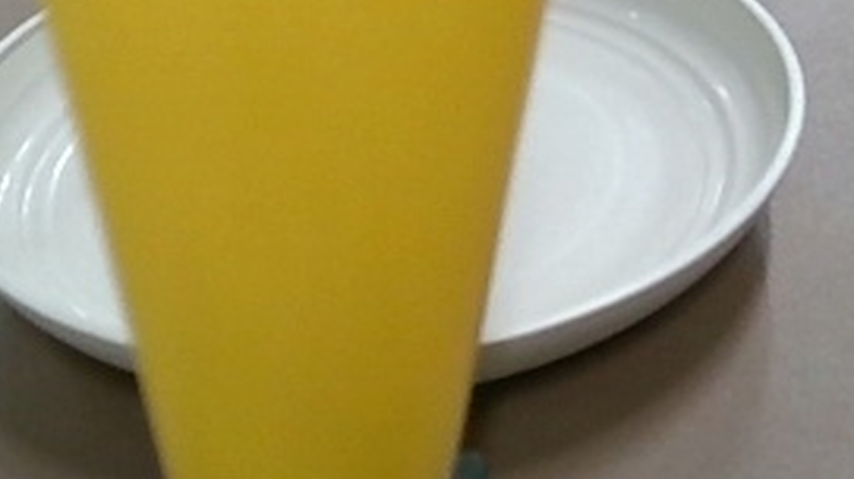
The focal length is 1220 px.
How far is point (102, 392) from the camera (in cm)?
23.7
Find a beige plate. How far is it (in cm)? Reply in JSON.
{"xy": [660, 143], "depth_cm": 28.7}
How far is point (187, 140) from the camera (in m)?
0.07
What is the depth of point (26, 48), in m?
0.31
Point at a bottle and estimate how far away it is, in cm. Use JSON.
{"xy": [297, 48], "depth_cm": 6.3}
